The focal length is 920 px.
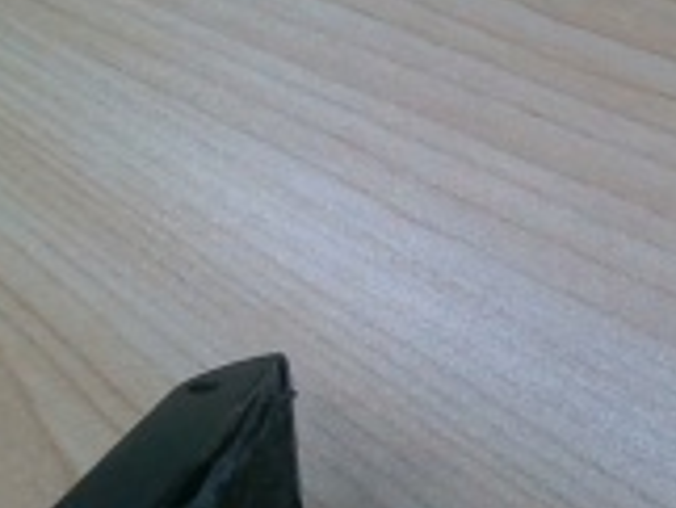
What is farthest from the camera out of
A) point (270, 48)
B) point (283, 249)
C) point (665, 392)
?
point (270, 48)

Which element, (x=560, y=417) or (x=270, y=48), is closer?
(x=560, y=417)

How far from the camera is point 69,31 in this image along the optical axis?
0.162 metres

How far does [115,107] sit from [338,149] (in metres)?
0.036

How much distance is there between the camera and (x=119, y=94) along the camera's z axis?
0.501ft

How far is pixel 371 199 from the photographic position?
133 mm

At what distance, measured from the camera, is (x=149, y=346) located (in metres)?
0.127

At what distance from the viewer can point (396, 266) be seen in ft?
0.413

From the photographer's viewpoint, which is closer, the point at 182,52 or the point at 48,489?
the point at 48,489

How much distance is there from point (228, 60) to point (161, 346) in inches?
1.96

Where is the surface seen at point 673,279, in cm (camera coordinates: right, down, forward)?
(4.4, 0.3, 11.4)

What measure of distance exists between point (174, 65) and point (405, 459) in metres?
0.076

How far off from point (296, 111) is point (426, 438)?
57 mm

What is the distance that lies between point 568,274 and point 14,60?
0.313 feet

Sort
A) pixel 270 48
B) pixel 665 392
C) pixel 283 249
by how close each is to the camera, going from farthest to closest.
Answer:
1. pixel 270 48
2. pixel 283 249
3. pixel 665 392

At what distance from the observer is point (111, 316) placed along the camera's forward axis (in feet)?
0.427

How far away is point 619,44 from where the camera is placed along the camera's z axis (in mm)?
140

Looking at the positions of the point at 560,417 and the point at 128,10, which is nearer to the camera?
the point at 560,417

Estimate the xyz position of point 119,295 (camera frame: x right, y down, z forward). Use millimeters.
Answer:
(-28, 6, 132)

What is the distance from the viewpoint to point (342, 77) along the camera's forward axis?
14.6cm

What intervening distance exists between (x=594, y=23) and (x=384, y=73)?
3.4cm

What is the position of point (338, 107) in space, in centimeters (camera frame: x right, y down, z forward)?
(0.1, -2.2, 14.3)

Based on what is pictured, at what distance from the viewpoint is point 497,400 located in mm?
111
